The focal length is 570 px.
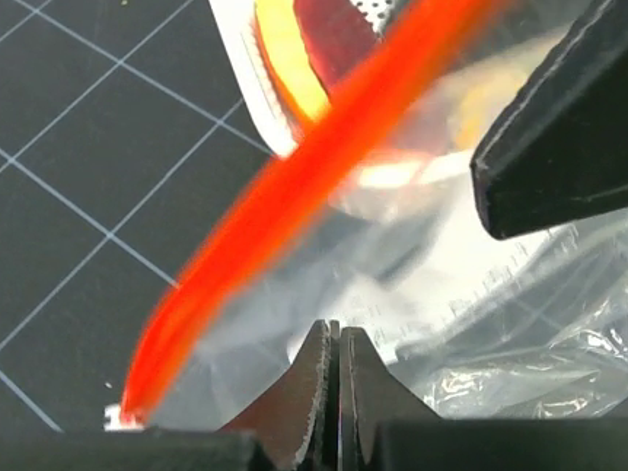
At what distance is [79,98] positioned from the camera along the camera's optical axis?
443mm

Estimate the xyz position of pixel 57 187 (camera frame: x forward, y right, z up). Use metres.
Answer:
(0.405, -0.175, 0.032)

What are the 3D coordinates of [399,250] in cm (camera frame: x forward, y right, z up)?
(34.5, 5.2, -0.9)

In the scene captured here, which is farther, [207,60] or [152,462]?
[207,60]

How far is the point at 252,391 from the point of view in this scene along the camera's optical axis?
0.32 m

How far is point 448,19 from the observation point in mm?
96

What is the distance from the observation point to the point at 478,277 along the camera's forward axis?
12.83 inches

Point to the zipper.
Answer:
(366, 134)

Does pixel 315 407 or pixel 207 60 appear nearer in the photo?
pixel 315 407

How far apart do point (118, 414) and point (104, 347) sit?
43mm

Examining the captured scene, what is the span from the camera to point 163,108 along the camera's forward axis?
42.7 cm

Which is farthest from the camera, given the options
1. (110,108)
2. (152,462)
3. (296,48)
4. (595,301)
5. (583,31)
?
(110,108)

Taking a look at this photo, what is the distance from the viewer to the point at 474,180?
0.235 feet

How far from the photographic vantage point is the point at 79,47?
1.544ft

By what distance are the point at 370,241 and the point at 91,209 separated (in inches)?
7.45

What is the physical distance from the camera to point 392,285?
335 mm

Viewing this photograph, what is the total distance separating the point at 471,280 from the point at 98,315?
0.22m

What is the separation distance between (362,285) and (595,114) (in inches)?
11.09
